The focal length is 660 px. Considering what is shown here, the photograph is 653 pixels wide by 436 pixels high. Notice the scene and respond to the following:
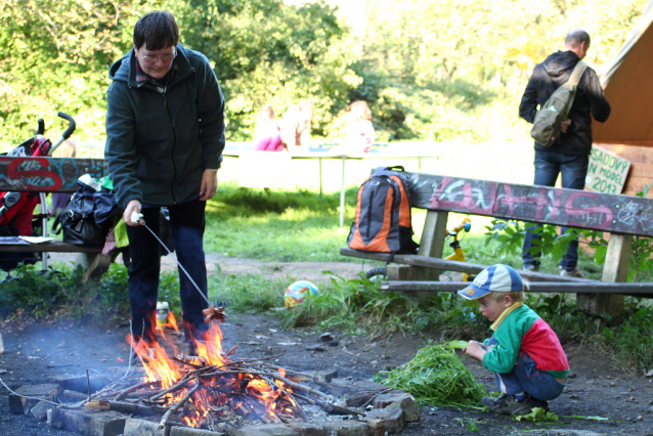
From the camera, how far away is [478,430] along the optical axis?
3.05 meters

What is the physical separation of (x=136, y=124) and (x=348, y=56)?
58.6ft

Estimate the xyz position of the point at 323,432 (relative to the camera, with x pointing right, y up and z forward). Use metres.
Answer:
(-0.01, -0.89, 2.73)

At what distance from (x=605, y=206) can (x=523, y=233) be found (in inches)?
27.4

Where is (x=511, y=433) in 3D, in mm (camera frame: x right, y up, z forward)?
(842, -982, 3002)

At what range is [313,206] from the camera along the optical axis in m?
11.6

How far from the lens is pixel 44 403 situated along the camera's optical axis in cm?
308

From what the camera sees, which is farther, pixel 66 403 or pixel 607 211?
pixel 607 211

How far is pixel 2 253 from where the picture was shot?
5562 mm

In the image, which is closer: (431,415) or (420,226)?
(431,415)

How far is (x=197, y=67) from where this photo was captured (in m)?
3.43

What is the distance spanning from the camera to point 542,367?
3197 millimetres

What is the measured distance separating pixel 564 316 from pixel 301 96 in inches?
627

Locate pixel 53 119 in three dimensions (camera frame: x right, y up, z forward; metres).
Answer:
(-6.81, 2.47, 16.45)

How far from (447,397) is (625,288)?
5.05ft

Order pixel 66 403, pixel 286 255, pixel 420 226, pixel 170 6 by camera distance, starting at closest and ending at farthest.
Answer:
pixel 66 403 → pixel 286 255 → pixel 420 226 → pixel 170 6

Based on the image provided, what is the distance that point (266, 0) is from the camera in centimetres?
2039

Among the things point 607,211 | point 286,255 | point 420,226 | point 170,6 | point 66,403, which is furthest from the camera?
point 170,6

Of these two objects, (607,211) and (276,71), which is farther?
(276,71)

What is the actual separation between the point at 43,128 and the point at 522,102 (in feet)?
13.6

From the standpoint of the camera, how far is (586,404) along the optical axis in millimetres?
3541

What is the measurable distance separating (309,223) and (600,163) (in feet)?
14.4

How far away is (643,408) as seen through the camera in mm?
3475
